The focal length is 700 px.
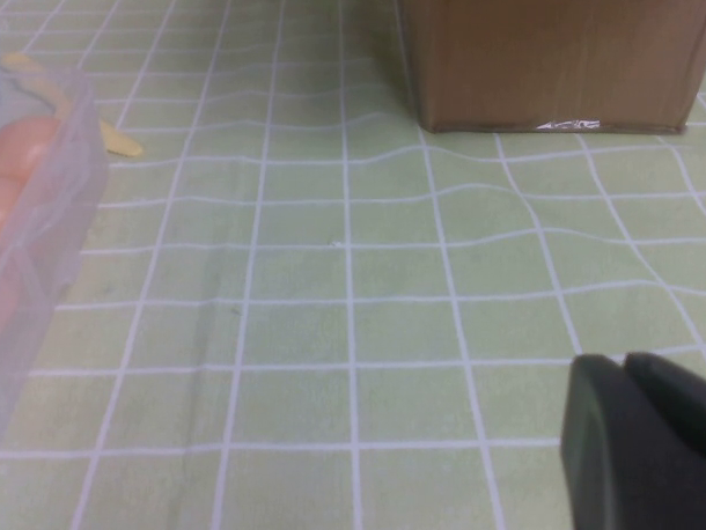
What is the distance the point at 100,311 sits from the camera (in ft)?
1.061

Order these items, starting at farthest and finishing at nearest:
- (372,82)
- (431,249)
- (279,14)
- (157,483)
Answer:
(279,14) > (372,82) > (431,249) > (157,483)

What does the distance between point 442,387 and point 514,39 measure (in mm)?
216

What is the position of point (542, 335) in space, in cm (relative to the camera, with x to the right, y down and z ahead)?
(8.0, 3.0, 29.8)

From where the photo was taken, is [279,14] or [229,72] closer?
[229,72]

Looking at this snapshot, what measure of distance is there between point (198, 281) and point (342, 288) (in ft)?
0.229

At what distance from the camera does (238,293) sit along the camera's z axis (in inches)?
12.92

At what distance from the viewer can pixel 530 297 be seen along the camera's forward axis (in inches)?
12.47

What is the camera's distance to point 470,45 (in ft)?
1.299

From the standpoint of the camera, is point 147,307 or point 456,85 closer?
point 147,307

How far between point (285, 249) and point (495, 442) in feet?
0.484

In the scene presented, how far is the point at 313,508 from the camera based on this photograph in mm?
241

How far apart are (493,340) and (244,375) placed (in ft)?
0.347

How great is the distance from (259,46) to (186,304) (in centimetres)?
28.0

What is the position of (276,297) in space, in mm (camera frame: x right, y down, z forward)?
(-36, 15, 325)

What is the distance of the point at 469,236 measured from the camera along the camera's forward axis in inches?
13.88

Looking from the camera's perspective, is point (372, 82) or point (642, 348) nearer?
point (642, 348)

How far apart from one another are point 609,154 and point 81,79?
299 mm

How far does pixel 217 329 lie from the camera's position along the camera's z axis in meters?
0.311

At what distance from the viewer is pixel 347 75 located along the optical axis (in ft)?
1.613

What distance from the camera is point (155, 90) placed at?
49.0 cm

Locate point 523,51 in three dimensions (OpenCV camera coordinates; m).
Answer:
(0.096, -0.120, 0.398)

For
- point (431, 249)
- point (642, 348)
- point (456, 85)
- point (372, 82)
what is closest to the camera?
point (642, 348)
